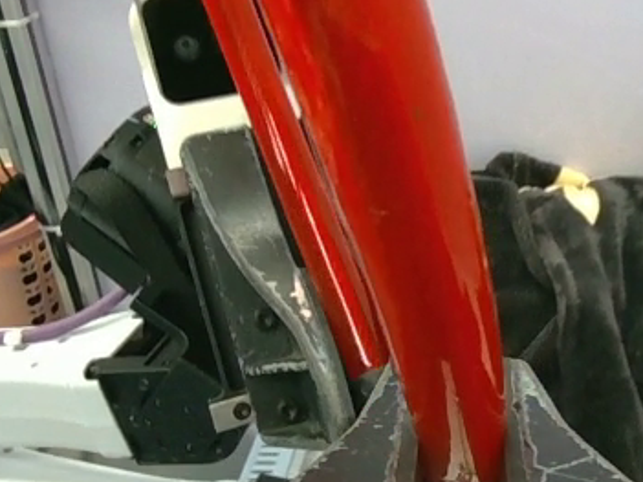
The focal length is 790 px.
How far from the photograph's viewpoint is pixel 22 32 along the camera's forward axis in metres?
0.667

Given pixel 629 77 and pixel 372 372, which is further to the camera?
pixel 629 77

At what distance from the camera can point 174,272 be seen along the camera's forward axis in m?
0.354

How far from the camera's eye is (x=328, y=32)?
0.255 ft

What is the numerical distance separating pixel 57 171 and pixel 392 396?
0.650 metres

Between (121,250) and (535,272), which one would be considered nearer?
(121,250)

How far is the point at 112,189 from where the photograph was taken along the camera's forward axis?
1.116ft

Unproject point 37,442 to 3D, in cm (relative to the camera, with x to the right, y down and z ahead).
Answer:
(-14.1, 10.4, 43.2)

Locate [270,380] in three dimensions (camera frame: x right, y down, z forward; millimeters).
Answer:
(-15, 44, 253)

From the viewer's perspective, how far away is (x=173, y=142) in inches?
11.17

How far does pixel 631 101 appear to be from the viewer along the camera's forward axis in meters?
0.616

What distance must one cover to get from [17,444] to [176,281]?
0.155 metres

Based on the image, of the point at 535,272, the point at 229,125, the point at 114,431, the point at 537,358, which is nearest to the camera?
the point at 229,125

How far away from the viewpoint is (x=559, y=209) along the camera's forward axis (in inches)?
21.57

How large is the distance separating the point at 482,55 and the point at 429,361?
0.567m

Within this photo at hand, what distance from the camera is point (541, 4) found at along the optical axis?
1.968ft

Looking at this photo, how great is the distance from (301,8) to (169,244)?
0.910ft

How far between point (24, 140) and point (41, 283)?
0.150 meters

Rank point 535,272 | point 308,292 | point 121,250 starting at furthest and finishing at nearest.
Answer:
1. point 535,272
2. point 121,250
3. point 308,292

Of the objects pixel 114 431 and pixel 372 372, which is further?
pixel 114 431

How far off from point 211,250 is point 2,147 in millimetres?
507

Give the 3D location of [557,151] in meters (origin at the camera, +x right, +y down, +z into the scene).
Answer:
(0.200, -0.077, 0.651)

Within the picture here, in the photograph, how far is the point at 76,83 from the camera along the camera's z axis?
27.61 inches
